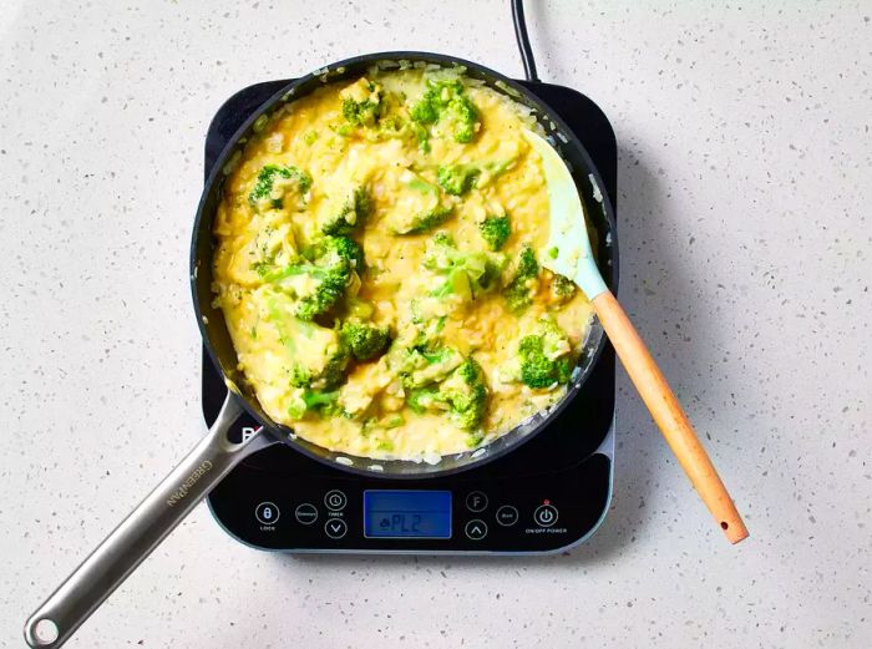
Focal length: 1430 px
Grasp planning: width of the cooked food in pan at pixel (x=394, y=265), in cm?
25.8 centimeters.

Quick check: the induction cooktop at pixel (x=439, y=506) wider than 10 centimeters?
Yes.

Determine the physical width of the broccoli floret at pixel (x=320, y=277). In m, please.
0.033 meters.

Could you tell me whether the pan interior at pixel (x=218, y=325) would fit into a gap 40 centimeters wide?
Yes.

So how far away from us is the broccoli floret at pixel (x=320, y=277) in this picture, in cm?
93.6 centimeters.

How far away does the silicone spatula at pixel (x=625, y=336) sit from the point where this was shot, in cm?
91.6 centimeters.

